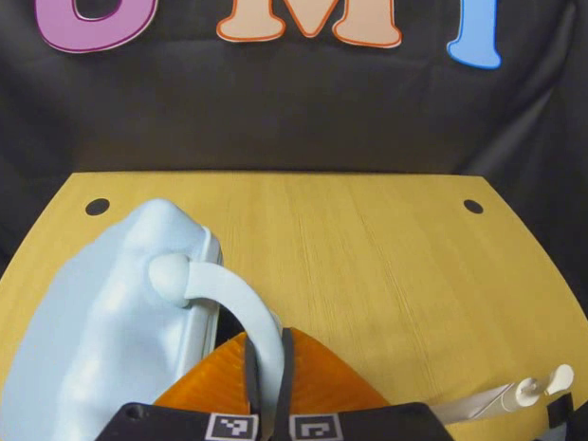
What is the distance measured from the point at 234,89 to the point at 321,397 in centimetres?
53.6

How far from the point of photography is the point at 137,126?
1.714 ft

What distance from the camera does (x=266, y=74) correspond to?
47.4 centimetres

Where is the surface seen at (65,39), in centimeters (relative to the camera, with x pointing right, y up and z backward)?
(-41.2, 37.2, -33.5)

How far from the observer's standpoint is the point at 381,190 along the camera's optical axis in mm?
615

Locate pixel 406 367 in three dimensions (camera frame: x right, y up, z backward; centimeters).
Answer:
(14.5, -21.3, -32.6)

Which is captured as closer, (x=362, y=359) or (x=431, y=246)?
(x=362, y=359)

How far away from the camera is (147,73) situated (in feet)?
1.431

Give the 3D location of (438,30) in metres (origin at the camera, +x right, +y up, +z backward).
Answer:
(0.287, 0.405, -0.424)

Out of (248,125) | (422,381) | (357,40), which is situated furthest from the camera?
(248,125)

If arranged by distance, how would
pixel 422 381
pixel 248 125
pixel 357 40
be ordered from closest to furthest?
pixel 422 381 → pixel 357 40 → pixel 248 125

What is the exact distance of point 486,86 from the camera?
0.519m

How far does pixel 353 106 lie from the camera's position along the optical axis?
544mm

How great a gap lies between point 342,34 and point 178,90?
1.037 feet

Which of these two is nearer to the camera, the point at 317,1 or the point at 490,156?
the point at 317,1

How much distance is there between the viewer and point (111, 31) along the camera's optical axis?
1.156ft

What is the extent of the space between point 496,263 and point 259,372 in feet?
1.744

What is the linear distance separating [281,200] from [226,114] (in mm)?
215

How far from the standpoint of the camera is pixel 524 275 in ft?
1.470

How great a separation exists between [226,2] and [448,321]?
2.145 ft

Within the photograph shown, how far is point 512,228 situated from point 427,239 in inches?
9.81

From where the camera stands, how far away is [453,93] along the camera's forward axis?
0.531m
